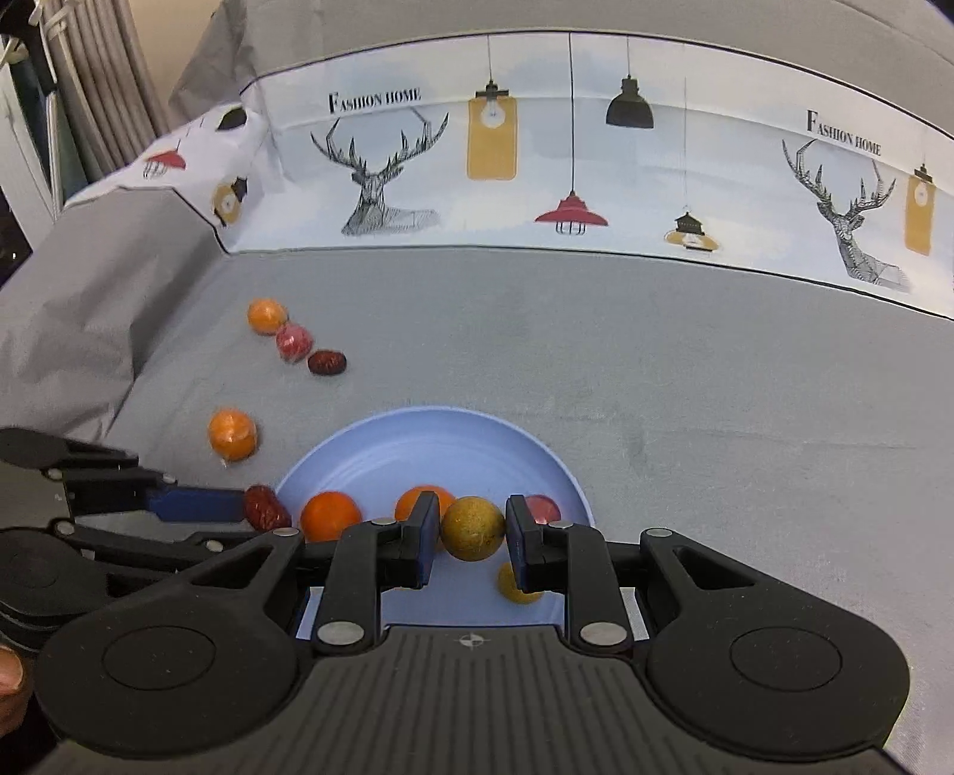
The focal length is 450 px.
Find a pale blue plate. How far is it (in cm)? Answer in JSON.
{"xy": [458, 450], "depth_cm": 28.8}
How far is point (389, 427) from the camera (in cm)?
29.3
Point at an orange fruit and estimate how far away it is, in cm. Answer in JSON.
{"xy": [233, 437], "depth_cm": 29.4}
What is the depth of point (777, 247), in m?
0.40
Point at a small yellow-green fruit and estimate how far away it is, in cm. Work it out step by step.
Pixel: (471, 526)
Edges: (457, 558), (487, 501)
Size in pixels = √((487 − 457)² + (558 − 501)²) = 64 px
Real size ≈ 2.1 cm
Depth = focal length × real size / size in pixels = 450 × 2.1 / 64 = 14.8 cm
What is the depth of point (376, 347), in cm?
37.3
